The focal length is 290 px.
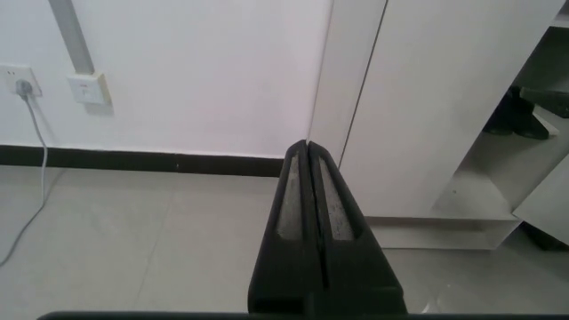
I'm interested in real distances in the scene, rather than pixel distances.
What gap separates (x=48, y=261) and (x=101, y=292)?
0.16 metres

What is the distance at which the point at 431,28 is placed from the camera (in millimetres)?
438

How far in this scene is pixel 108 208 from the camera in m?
0.80

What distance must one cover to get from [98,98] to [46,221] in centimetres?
35.6

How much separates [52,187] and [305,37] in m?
0.83

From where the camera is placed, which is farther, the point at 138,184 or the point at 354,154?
the point at 138,184

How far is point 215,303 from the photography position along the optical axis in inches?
25.73

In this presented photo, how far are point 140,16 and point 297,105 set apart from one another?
0.44m

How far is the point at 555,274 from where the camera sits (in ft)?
2.75

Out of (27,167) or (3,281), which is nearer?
(3,281)

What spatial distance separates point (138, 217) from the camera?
0.79m

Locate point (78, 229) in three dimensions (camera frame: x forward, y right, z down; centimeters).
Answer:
(74.4, -53.4, 17.5)

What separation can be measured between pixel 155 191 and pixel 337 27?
2.258ft

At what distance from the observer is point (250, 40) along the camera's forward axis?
0.71 metres

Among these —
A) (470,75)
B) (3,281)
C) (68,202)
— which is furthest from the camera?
(68,202)

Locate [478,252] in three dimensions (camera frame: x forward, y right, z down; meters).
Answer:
(0.860, 0.598, 0.273)

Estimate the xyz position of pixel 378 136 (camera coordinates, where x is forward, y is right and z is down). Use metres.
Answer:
(0.556, 0.186, -0.052)

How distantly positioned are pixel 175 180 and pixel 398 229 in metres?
0.69

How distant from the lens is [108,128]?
31.98 inches

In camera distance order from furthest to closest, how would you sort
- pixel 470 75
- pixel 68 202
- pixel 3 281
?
pixel 68 202
pixel 3 281
pixel 470 75

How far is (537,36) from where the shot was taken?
18.22 inches

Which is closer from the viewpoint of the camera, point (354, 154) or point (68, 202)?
point (354, 154)

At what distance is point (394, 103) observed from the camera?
513 millimetres
